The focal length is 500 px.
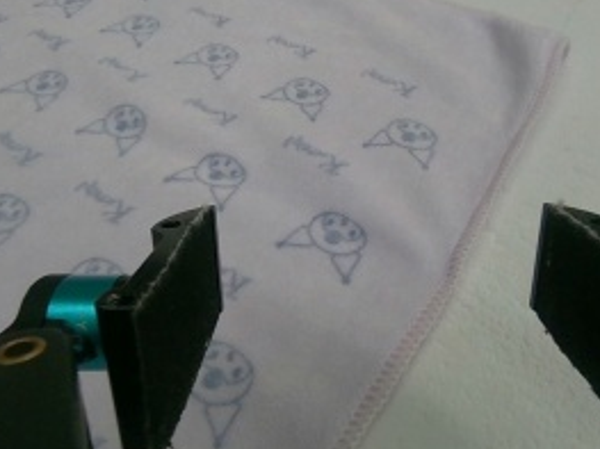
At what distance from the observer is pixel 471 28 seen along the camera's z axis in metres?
0.251

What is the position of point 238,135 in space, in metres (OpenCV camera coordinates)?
(-0.025, -0.037, 0.208)

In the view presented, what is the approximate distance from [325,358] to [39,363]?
0.309 ft

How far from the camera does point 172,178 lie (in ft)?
0.639

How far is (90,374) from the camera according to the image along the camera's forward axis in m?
0.140

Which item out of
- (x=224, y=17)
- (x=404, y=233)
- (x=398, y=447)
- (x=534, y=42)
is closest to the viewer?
(x=398, y=447)

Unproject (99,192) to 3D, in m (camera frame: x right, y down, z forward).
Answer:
(-0.076, -0.012, 0.193)

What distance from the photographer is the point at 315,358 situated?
14.6 centimetres

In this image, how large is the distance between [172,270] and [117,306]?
0.044ft

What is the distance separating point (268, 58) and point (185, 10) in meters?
0.068

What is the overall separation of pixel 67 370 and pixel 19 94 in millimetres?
215

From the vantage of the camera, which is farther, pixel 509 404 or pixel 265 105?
pixel 265 105

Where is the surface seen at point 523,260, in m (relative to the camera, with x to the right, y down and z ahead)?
(0.075, 0.012, 0.163)

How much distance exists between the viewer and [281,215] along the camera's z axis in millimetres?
180

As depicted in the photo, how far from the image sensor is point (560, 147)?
0.195 m

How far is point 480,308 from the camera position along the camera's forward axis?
153 mm

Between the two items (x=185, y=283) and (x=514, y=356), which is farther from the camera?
(x=514, y=356)

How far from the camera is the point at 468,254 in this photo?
0.166 metres

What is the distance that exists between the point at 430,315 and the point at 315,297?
0.119ft

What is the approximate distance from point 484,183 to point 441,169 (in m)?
0.017

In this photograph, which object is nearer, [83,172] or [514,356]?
[514,356]

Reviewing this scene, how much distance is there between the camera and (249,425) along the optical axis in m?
0.135

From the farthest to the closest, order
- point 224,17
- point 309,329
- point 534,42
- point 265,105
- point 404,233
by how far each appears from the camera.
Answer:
point 224,17 → point 534,42 → point 265,105 → point 404,233 → point 309,329
